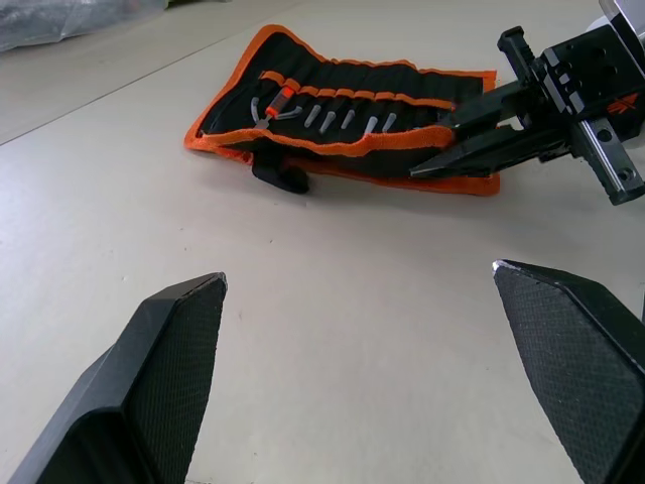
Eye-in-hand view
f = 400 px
What depth does the camera see the point at (144, 220) at? -> 20.6 centimetres
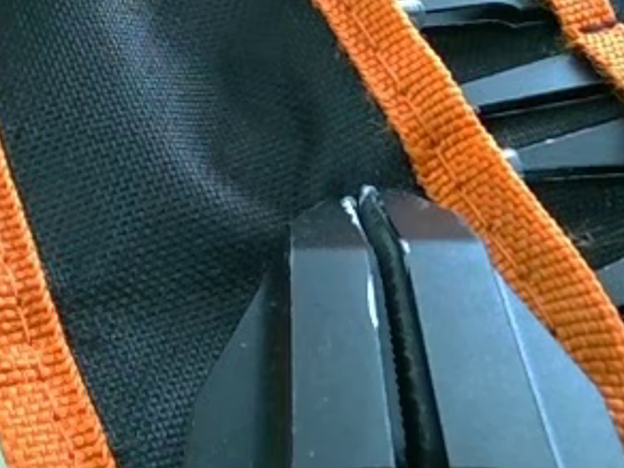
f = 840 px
What depth does the camera see the point at (599, 278) at? -> 10.5 centimetres
